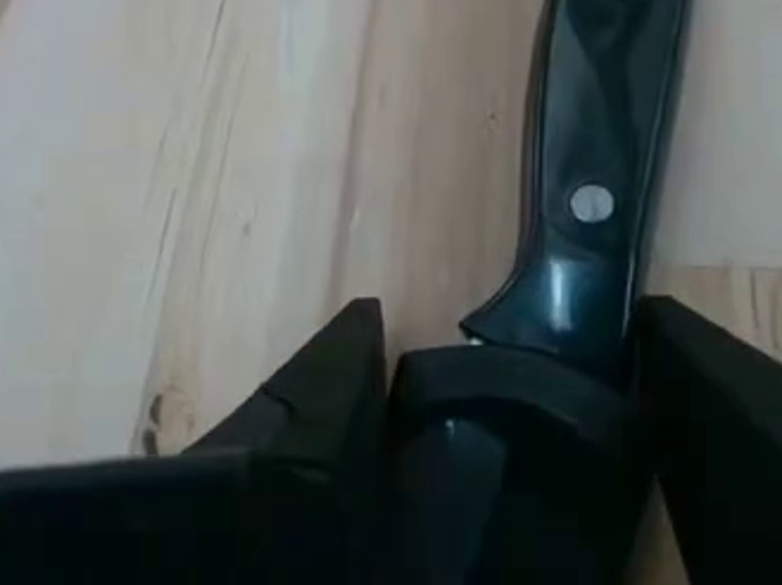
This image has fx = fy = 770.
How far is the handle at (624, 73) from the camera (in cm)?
10.2
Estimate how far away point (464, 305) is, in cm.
9.6
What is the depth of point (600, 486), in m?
0.082
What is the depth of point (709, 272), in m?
0.093
